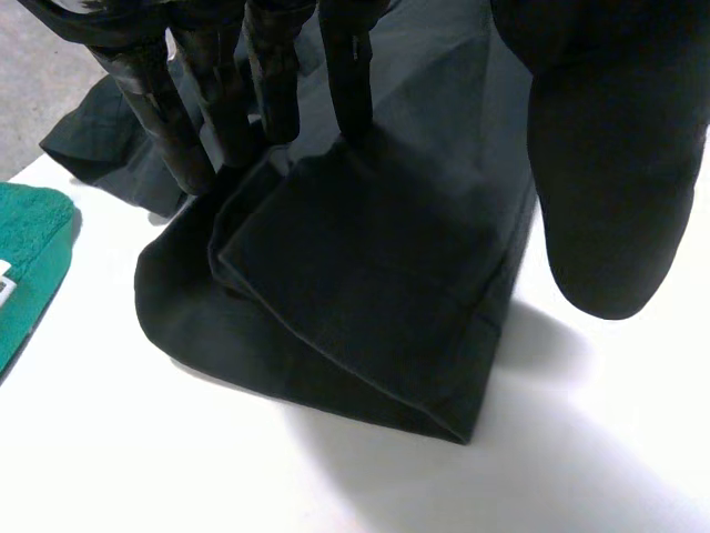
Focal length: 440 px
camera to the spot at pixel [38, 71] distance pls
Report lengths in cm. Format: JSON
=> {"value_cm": 60.9}
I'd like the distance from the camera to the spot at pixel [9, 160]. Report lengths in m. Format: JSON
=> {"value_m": 0.622}
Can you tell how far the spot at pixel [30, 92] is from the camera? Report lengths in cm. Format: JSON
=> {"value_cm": 61.2}
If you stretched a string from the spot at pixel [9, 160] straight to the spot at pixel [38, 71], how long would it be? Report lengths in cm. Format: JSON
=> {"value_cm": 13.3}
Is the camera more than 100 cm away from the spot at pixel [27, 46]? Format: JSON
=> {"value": false}
